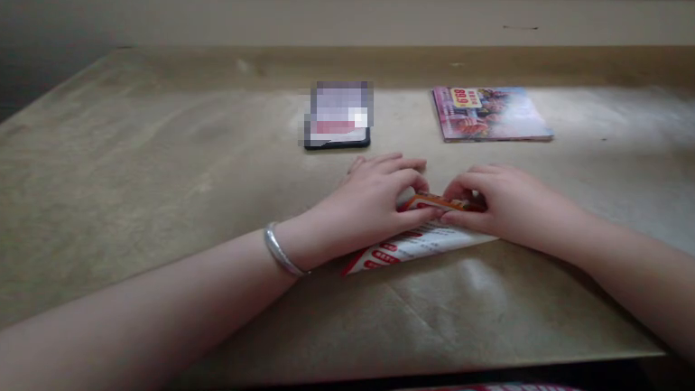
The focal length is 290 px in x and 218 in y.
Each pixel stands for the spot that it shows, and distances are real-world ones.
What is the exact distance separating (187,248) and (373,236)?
16.9 cm

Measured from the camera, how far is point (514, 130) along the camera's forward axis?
12.70 inches

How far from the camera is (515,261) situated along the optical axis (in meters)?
0.243

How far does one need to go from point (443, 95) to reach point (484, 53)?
20.6cm

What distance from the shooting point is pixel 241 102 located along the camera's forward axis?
420mm

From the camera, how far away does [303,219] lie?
9.26 inches

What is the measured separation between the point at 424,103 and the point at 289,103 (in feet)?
0.624

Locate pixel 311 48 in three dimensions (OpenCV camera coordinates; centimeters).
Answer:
(-7.1, -36.7, 51.2)

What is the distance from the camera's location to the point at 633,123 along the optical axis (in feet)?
0.983

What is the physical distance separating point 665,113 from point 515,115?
0.713 ft

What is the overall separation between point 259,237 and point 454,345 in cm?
17.1

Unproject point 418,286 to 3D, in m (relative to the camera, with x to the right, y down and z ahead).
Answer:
(0.059, 0.096, 0.252)

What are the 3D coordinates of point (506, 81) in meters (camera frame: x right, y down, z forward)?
(0.247, -0.236, 0.380)

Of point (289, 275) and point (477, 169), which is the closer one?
point (289, 275)

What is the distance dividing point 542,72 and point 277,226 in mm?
493

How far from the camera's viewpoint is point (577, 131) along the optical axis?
1.012 ft

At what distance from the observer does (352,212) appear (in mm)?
235

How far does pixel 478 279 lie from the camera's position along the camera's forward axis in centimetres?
24.3

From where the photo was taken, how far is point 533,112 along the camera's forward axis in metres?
0.335
